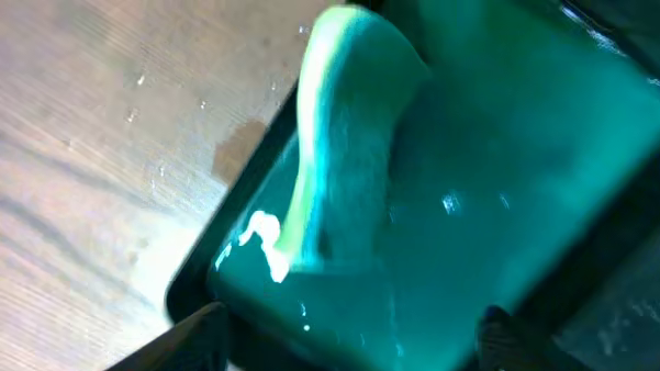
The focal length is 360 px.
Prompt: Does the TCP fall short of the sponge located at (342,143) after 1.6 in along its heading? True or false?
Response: true

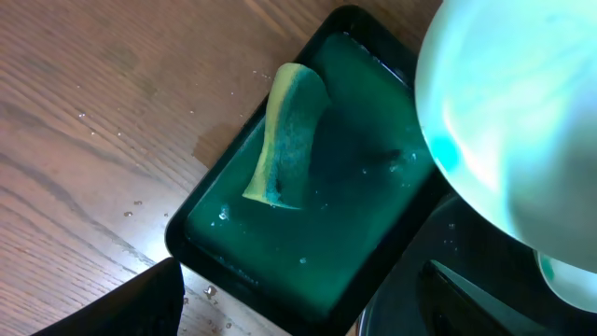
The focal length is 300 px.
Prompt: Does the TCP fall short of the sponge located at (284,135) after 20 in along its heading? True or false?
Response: false

